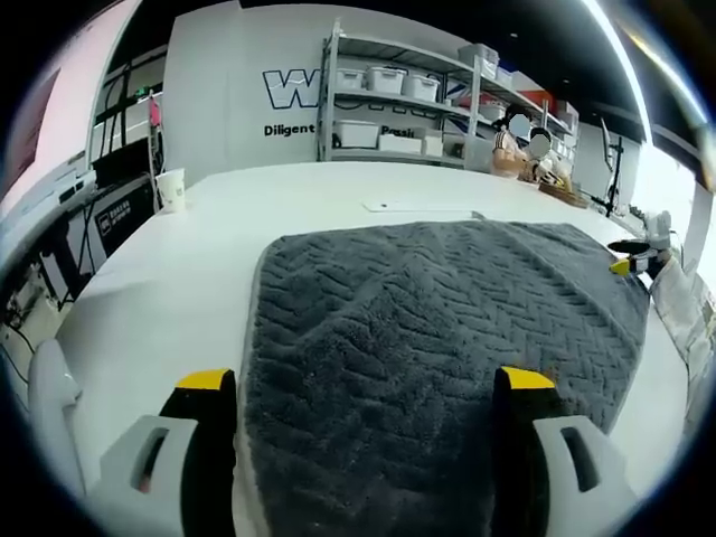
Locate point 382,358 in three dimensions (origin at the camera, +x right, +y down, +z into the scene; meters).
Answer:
(0.012, 0.053, 0.133)

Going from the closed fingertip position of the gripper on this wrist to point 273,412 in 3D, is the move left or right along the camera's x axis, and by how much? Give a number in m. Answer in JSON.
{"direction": "left", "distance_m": 0.042}

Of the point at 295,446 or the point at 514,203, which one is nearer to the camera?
the point at 295,446

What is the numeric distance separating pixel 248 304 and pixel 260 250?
0.093 m

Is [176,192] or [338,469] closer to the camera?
[338,469]

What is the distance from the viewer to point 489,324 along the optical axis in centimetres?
15.9

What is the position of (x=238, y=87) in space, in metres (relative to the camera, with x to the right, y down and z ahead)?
(-1.252, -1.825, 1.621)

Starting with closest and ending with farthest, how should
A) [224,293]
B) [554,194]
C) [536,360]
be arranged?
[536,360]
[224,293]
[554,194]

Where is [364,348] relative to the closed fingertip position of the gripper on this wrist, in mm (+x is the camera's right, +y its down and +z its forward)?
(3, -2, 14)

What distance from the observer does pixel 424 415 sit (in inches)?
3.98

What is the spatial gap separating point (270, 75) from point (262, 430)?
2.755 m

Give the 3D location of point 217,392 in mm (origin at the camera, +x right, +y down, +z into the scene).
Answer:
(-61, 52, 75)

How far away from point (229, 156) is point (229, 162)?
7.4 cm

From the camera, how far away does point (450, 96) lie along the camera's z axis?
91.49 inches

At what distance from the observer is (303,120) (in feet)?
6.837

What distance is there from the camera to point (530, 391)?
2.79 inches

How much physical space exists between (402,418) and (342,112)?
2.721 meters

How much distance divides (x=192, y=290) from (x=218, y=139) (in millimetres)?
2498

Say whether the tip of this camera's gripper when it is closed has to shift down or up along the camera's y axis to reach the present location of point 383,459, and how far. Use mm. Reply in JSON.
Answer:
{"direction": "down", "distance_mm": 36}

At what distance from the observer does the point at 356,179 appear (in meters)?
0.572

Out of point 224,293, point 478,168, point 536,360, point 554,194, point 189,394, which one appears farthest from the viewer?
point 478,168

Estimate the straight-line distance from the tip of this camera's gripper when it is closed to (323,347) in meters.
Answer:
0.024

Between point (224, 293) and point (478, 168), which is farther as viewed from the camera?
point (478, 168)

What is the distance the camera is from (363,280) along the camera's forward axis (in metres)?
0.199

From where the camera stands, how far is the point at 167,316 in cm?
14.5

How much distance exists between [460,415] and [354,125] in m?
2.320

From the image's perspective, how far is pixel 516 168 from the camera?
1.177 metres
